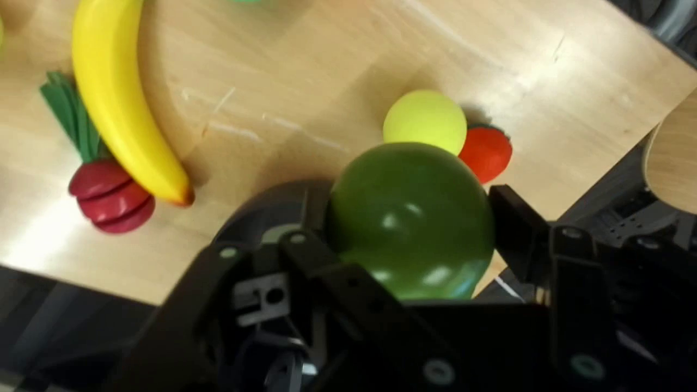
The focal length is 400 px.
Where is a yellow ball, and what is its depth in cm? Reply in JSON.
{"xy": [425, 120], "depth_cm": 27.3}
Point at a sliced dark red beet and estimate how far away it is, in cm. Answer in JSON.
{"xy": [132, 221], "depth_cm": 31.7}
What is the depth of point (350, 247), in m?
0.143
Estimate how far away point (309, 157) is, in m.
0.338
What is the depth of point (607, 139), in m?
0.339
